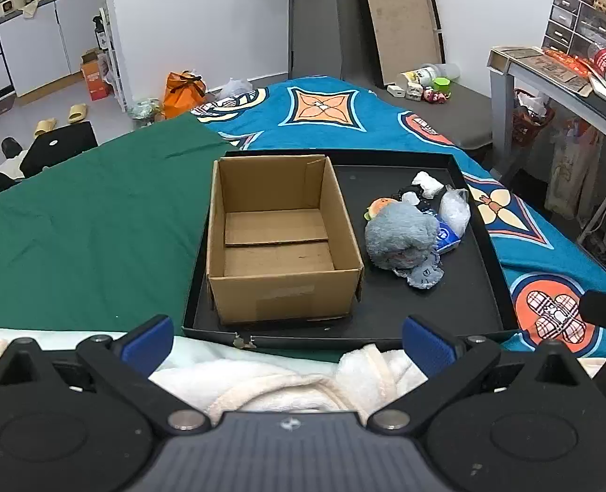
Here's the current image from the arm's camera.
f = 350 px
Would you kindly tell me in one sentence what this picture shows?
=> The picture shows a robot gripper's view of a black tray holding an open cardboard box and a pile of small items, set on green and blue fabric in a lived-in room.
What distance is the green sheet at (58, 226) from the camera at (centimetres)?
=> It's about 50.4 centimeters away.
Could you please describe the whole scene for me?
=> A shallow black tray rests on a surface covered with green and blue patterned fabric, holding an open, empty cardboard box and a small pile of mixed items, including something grey and fluffy. Black gripper parts with blue pads reach in from the bottom edge, near some white fleecy fabric. Behind it all are a pale wall, an orange bag, yellow slippers on the floor and a cluttered table on the right.
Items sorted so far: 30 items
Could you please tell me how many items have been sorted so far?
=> So far, 30 items have been sorted.
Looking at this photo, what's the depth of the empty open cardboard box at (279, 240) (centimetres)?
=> Depth: 47.1 centimeters.
